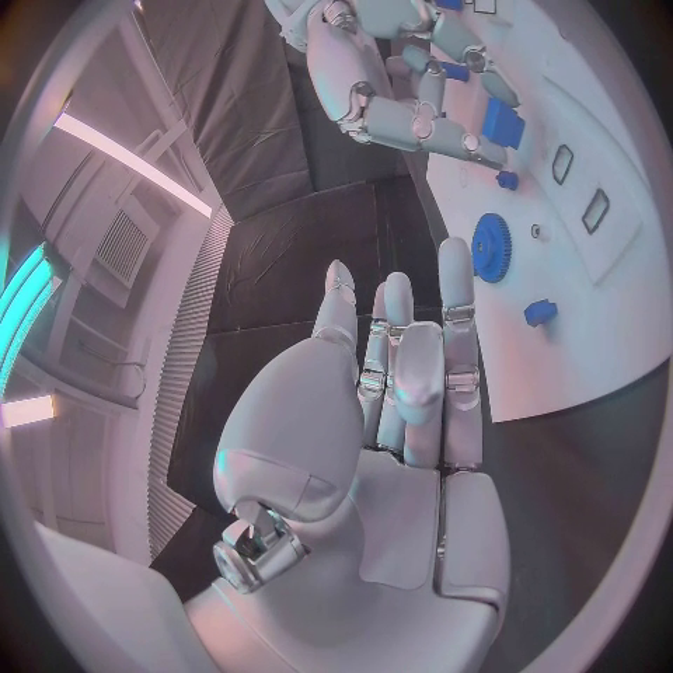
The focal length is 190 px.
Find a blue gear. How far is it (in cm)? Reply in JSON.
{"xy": [492, 246], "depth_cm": 14.5}
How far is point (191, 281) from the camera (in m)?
1.362
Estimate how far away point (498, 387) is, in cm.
16.7
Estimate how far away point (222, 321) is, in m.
1.035
